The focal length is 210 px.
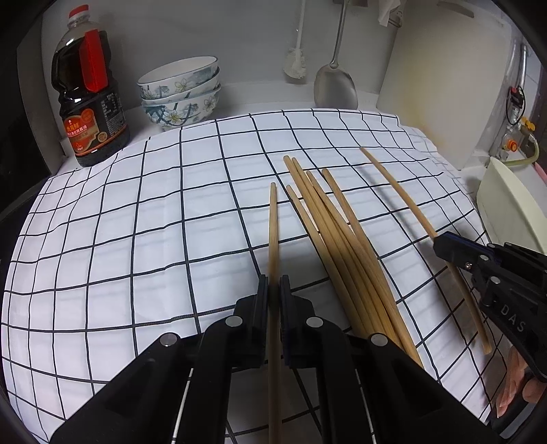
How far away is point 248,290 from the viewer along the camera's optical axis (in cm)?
13.1

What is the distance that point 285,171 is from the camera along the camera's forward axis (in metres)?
0.211

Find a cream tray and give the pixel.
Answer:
(506,205)

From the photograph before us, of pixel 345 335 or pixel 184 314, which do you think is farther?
pixel 184 314

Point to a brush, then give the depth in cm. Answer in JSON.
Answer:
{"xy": [296, 61], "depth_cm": 29.6}

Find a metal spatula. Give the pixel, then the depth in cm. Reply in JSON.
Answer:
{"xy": [335, 85], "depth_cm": 28.3}

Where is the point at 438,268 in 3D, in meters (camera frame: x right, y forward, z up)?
(0.155, 0.150, -0.038)

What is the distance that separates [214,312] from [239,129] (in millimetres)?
211

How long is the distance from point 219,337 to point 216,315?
5.7 centimetres

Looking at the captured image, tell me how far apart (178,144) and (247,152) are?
84 millimetres

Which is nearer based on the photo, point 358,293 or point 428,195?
point 358,293

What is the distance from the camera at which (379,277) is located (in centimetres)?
13.8

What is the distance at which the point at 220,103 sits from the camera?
1.053 ft

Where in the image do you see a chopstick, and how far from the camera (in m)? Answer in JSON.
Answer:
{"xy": [272, 222], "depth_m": 0.165}

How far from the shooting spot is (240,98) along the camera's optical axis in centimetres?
33.1

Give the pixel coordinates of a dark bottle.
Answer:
[91,102]

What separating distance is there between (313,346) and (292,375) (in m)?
0.050

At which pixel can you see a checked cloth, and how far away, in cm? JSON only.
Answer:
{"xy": [137, 239], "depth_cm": 14.7}

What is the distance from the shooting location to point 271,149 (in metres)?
0.234

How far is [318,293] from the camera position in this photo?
0.134m

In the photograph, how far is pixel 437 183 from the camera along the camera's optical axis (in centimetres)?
23.1

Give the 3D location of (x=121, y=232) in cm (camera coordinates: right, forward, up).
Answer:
(-13.3, 14.9, -0.3)

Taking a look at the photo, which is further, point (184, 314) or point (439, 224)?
point (439, 224)
